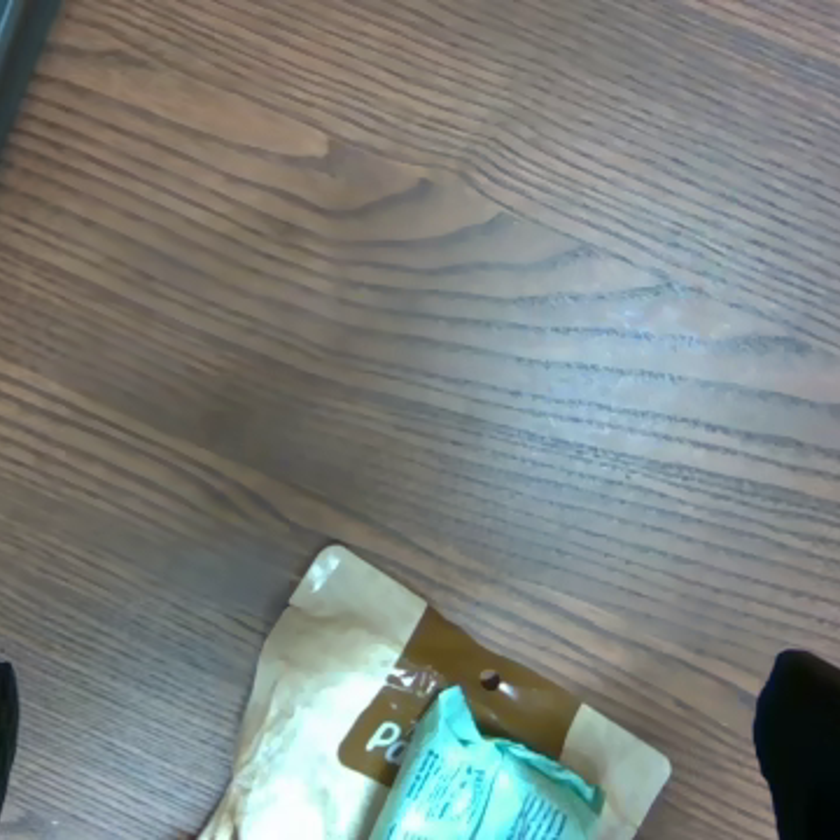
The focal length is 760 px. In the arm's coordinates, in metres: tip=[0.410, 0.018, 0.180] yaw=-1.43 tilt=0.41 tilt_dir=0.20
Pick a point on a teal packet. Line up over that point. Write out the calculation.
Teal packet: at (481, 789)
Going straight down, the gripper lands at: (381, 491)
Error right in the image: about 0.034 m
Error up in the image: about -0.094 m
Image right, in the arm's axes = (cos(yaw), sin(yaw)) = (cos(-1.43), sin(-1.43)) = (0.140, -0.990)
Image up, in the arm's axes = (-sin(yaw), cos(yaw)) = (0.990, 0.140)
Move = error right * image right + error up * image up = 0.034 * (0.140, -0.990) + (-0.094) * (0.990, 0.140) = (-0.088, -0.047) m
New position = tip + move = (0.410, 0.018) + (-0.088, -0.047) = (0.322, -0.029) m
Length of the move = sqrt((-0.088)^2 + (-0.047)^2) = 0.100 m
Lined up already (within 0.02 m)? 0.100 >= 0.02, so no
